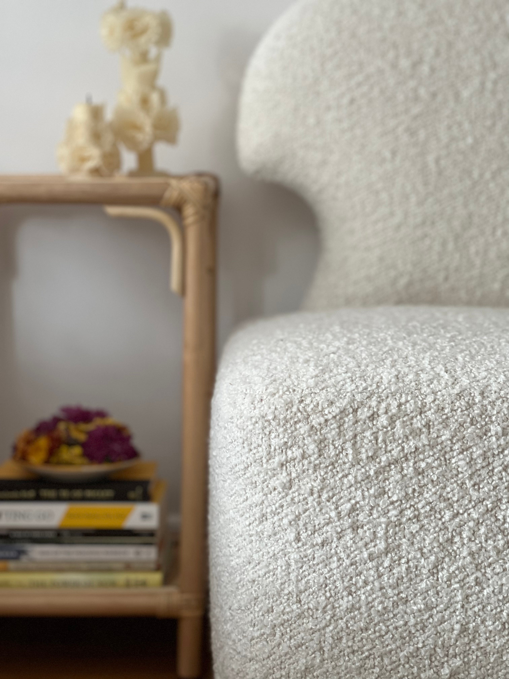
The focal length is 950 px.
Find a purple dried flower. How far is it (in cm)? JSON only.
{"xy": [108, 445], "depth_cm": 123.0}
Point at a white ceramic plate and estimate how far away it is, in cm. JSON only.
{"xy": [77, 470], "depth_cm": 120.2}
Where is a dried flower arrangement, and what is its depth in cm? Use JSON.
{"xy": [75, 438], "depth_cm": 124.2}
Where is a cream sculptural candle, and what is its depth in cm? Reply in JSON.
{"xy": [88, 143], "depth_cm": 121.3}
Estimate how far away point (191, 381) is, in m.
1.173
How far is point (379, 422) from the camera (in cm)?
83.4
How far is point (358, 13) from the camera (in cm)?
125.5
